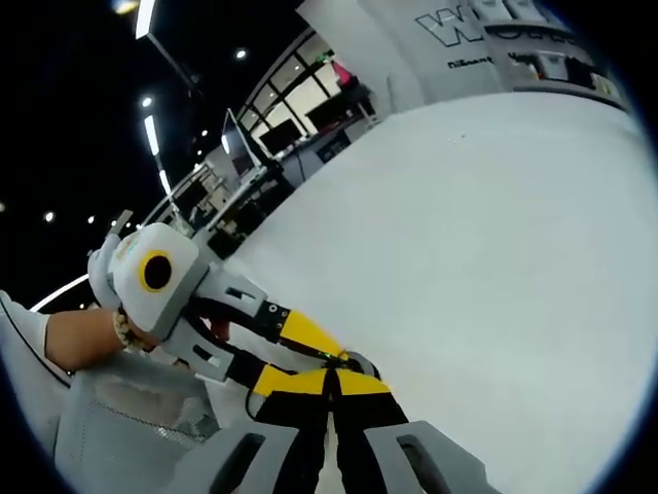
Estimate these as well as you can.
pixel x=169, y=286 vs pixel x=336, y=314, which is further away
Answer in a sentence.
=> Of the pair pixel x=169, y=286 and pixel x=336, y=314, the one farther out is pixel x=336, y=314.
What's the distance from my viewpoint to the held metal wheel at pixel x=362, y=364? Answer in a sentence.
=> The range from the camera to the held metal wheel at pixel x=362, y=364 is 127 millimeters.
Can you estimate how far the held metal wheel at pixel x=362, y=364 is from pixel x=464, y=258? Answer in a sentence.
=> The distance from pixel x=464, y=258 to the held metal wheel at pixel x=362, y=364 is 119 millimeters.
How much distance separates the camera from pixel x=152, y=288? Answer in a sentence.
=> The image puts pixel x=152, y=288 at a depth of 99 millimeters.
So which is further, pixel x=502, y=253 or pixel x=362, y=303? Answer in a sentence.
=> Comparing pixel x=362, y=303 and pixel x=502, y=253, the more distant object is pixel x=362, y=303.
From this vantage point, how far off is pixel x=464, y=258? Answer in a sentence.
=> Measured from the camera, pixel x=464, y=258 is 160 millimeters away.
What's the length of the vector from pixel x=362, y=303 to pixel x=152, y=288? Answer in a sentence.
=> A straight line from pixel x=362, y=303 to pixel x=152, y=288 would be 167 millimeters long.
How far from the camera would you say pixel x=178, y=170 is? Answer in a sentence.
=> Pixel x=178, y=170 is at a depth of 3821 millimeters.
